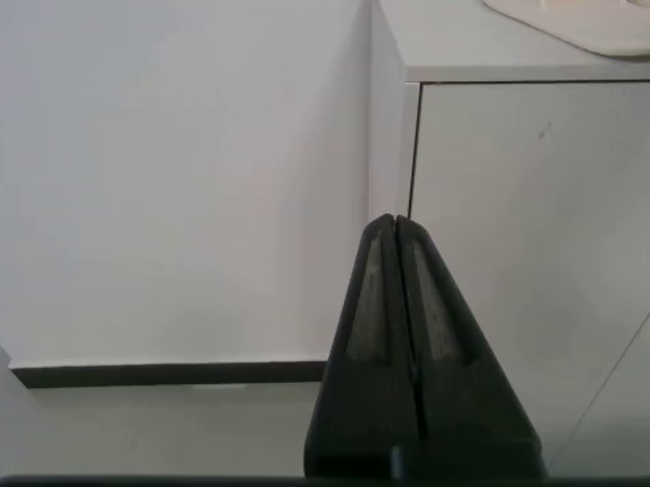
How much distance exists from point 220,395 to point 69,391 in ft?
0.62

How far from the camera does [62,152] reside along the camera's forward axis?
45.9cm

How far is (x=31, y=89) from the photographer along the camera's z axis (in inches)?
16.74

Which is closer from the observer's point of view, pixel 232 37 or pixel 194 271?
pixel 232 37

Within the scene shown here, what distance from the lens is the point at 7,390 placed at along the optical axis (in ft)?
1.87

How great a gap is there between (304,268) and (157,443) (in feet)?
0.83

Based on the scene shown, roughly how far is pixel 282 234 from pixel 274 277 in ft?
0.23

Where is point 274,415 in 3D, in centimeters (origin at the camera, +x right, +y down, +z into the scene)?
(-5.7, 19.9, 51.0)

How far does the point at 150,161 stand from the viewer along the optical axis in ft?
1.52

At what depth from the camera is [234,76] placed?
0.41 metres

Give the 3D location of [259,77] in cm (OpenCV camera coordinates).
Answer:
(-5.8, -15.0, 40.5)

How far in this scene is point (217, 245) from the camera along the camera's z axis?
52.8 cm

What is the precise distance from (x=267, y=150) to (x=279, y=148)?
1.3 centimetres

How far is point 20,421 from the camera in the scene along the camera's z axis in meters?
0.54

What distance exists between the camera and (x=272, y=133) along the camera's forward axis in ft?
1.43

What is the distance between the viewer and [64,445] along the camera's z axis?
50.6 centimetres

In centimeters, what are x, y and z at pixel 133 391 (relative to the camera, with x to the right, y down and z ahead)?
(-23.4, 18.2, 55.6)

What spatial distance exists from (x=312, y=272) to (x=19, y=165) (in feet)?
1.07

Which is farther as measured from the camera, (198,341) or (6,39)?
(198,341)

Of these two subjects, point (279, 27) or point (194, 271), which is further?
point (194, 271)

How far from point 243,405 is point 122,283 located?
0.21 metres
